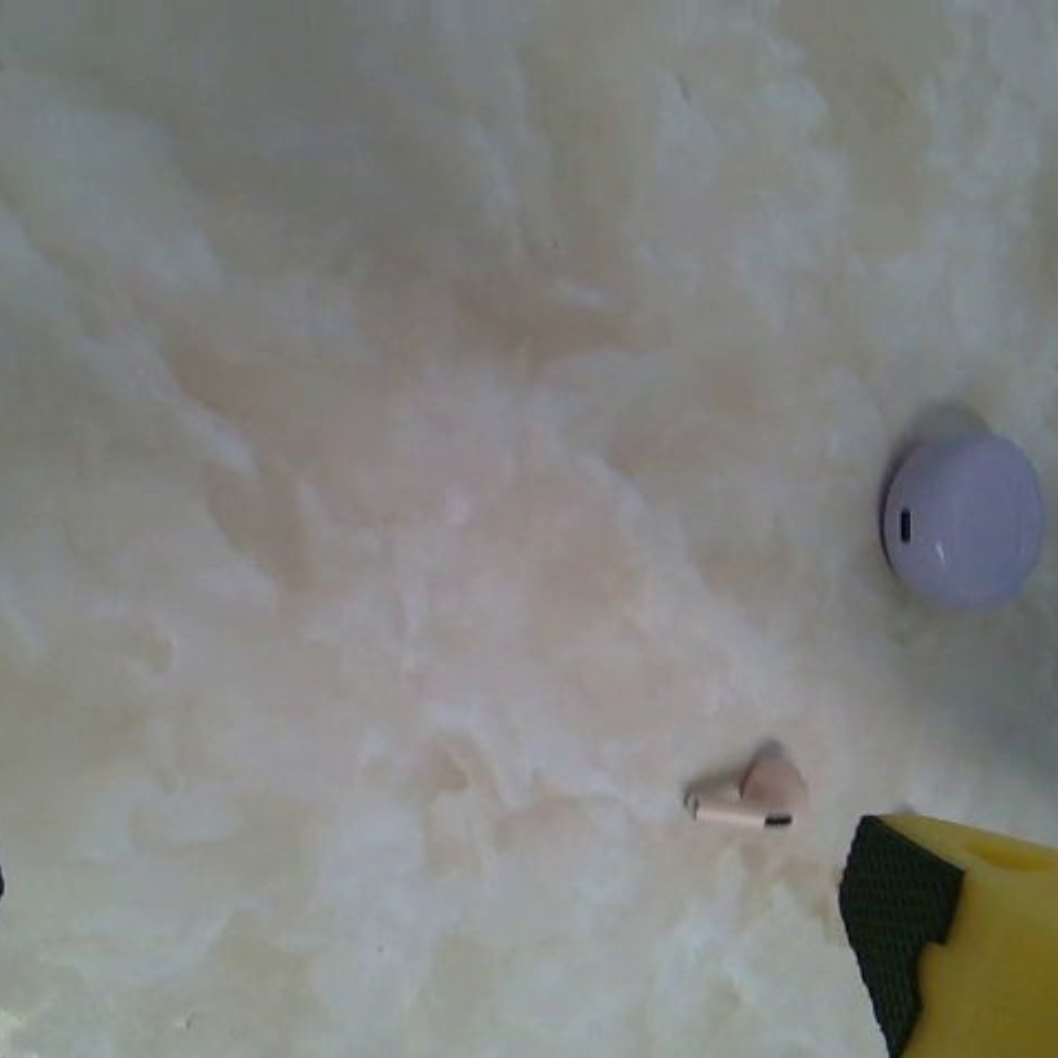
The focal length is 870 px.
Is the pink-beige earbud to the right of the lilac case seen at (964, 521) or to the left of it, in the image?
Left
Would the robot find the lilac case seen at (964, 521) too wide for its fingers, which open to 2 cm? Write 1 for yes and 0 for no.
1
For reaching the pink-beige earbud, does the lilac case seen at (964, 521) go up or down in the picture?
Down
